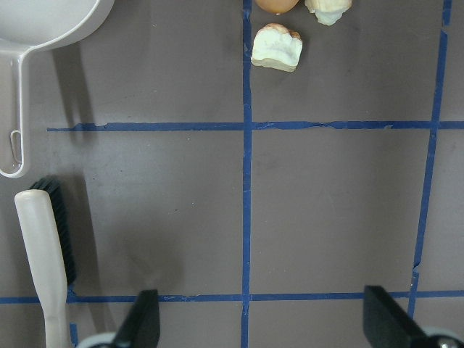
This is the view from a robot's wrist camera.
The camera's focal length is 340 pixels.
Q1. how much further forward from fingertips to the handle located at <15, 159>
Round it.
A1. 19 centimeters.

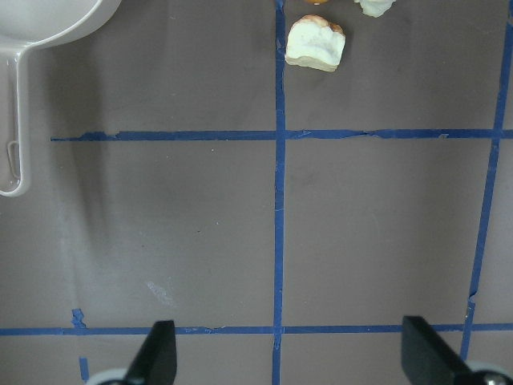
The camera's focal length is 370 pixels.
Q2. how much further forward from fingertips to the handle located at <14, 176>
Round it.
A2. 22 centimeters.

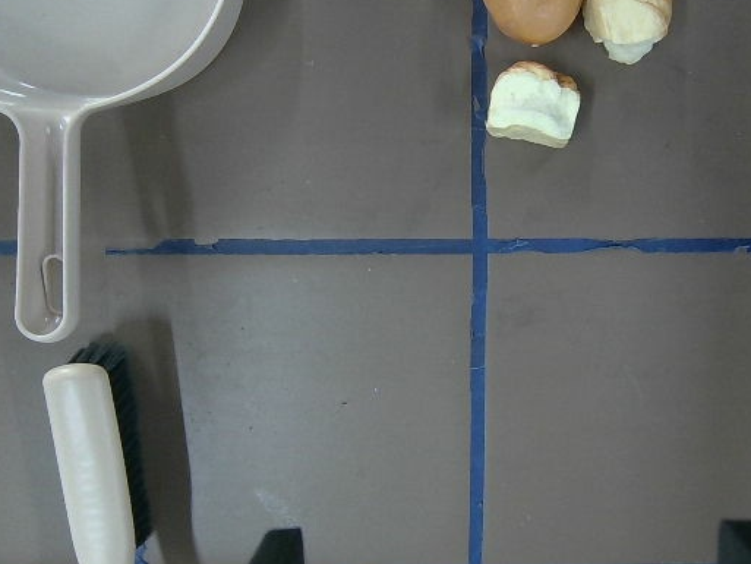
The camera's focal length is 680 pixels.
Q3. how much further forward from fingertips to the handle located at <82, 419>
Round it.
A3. 25 centimeters.

